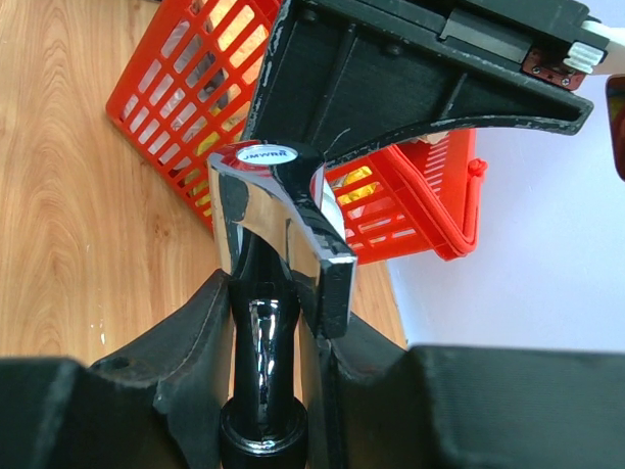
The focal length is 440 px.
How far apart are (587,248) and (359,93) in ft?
1.888

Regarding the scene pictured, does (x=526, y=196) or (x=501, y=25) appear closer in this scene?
(x=501, y=25)

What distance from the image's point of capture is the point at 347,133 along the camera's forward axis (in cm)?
15.9

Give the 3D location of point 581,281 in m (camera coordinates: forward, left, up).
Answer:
(0.610, -0.348, -0.061)

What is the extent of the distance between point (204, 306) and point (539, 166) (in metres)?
0.666

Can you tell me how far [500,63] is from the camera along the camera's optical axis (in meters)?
0.139

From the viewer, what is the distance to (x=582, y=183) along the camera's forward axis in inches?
24.68

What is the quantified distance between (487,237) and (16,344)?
2.052 feet

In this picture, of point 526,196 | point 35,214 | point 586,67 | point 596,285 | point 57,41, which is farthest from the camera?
point 526,196

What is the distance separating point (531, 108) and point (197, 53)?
0.265 metres

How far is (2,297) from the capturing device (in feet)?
0.974

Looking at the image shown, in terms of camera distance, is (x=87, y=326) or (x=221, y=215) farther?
(x=87, y=326)

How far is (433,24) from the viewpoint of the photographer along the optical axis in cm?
13.5

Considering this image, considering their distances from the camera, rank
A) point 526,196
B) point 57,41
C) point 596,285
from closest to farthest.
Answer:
point 57,41
point 596,285
point 526,196

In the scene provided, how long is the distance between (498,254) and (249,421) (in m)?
0.644

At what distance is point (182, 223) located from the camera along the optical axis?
45.3 centimetres

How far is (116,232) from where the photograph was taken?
1.275 feet

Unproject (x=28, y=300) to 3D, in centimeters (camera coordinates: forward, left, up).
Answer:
(31.0, 21.6, -5.1)

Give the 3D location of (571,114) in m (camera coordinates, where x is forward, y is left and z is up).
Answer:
(0.139, -0.077, 0.036)

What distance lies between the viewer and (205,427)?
87 mm

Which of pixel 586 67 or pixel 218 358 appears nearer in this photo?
pixel 218 358

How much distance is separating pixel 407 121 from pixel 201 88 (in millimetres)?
244

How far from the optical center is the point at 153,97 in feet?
1.244
